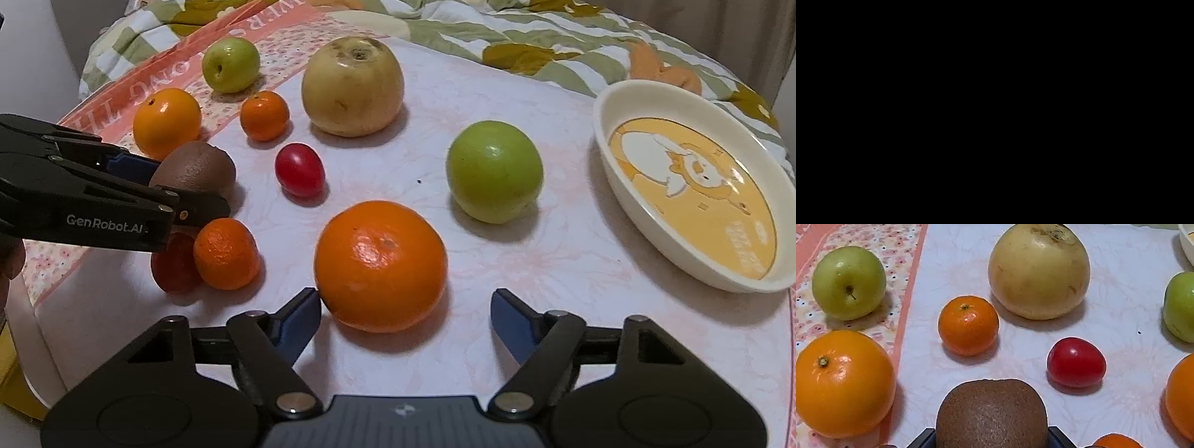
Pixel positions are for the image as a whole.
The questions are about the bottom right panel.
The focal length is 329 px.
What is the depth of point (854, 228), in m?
0.312
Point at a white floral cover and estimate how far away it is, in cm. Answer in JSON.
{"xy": [1124, 318], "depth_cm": 23.3}
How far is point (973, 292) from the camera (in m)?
0.244
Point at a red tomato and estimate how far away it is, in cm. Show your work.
Pixel: (1076, 361)
Edge pixels: (1046, 359), (1106, 368)
Apparent span = sqrt((1106 - 1046)^2 + (368 - 359)^2) = 61 px
Real span: about 3.6 cm
Depth = focal length * real span / apparent span = 329 * 3.6 / 61 = 19.4 cm
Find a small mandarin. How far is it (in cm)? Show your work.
Pixel: (968, 325)
Edge pixels: (968, 295), (968, 357)
Apparent span = 357 - 295 = 62 px
Real span: about 3.7 cm
Depth = focal length * real span / apparent span = 329 * 3.7 / 62 = 19.6 cm
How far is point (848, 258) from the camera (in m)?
0.196
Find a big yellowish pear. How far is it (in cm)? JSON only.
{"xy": [1039, 269], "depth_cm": 19.2}
